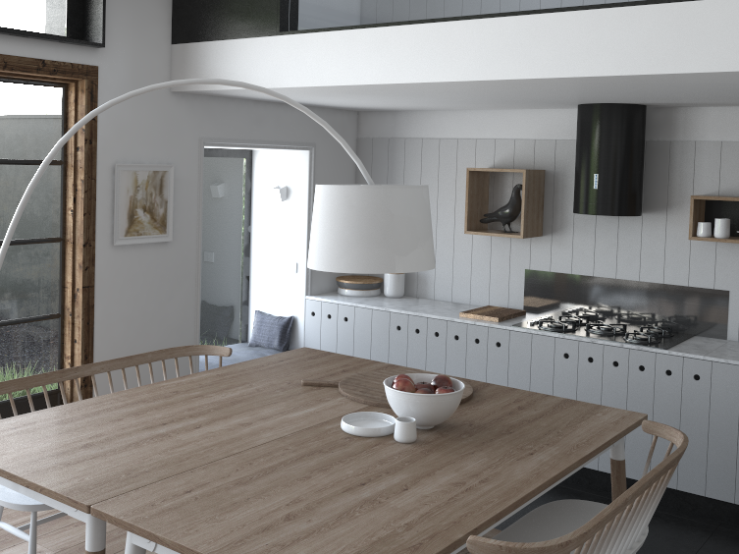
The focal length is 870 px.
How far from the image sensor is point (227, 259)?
6606 mm

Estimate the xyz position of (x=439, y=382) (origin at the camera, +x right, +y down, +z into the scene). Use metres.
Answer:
(0.27, 0.41, 3.42)

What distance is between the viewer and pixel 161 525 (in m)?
2.45

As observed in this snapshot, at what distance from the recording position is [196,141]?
5438 millimetres

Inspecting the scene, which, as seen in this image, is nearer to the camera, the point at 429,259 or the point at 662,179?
the point at 429,259

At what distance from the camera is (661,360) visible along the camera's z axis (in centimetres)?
494

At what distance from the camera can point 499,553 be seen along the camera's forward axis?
2264 mm

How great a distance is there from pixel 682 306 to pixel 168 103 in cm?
341

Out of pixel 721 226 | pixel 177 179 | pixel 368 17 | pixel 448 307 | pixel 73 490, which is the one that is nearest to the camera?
pixel 73 490

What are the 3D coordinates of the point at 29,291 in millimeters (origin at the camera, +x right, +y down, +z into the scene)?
(-1864, 75, 4790)

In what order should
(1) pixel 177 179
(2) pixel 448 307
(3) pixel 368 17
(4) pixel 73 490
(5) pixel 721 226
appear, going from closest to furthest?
(4) pixel 73 490
(3) pixel 368 17
(5) pixel 721 226
(1) pixel 177 179
(2) pixel 448 307

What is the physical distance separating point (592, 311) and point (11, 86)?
149 inches

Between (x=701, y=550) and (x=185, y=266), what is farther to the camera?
(x=185, y=266)

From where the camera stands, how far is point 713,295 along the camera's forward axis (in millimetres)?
5285

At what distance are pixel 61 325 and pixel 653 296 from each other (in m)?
3.58

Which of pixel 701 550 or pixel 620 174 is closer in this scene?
pixel 701 550

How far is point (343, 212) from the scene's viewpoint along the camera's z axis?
9.37ft

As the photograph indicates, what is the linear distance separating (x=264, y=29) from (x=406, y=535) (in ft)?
10.4

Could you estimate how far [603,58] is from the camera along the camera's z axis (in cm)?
361

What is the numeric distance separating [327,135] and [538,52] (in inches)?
114

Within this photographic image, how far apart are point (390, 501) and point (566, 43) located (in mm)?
2127

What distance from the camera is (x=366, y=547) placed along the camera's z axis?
235 cm

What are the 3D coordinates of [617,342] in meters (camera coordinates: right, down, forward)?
(1.45, 0.38, 5.10)
